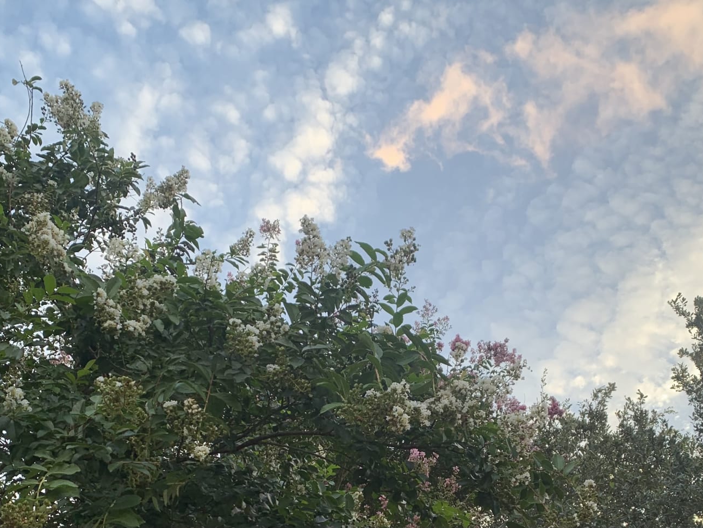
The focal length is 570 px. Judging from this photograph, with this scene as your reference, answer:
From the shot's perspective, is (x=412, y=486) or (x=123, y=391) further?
(x=412, y=486)

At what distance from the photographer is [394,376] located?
345 centimetres

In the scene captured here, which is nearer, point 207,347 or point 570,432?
point 207,347

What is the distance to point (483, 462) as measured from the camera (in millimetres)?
3776

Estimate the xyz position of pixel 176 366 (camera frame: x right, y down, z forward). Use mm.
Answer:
(-1010, 594, 3324)

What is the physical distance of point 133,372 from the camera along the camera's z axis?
371 cm

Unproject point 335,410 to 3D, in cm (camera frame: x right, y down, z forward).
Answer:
(-9, 85, 331)

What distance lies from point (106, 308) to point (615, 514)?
25.9ft

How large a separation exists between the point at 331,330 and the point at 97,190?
3041 millimetres

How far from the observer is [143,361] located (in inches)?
137

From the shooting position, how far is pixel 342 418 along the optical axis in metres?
3.57

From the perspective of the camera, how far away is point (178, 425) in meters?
2.91

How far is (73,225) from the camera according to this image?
554 centimetres

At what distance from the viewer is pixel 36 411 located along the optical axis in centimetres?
311

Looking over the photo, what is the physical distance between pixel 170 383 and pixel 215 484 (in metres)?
1.25

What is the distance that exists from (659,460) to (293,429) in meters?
7.09

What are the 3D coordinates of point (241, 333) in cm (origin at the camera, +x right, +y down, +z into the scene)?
(-61, 39, 319)

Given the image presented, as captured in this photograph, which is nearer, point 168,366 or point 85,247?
point 168,366

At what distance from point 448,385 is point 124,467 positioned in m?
1.86

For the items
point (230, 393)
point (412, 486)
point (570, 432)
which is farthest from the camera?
point (570, 432)

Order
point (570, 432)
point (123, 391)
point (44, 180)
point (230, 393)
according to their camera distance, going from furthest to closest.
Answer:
point (570, 432) → point (44, 180) → point (230, 393) → point (123, 391)

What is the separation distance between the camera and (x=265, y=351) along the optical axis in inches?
138

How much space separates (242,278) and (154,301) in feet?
3.86
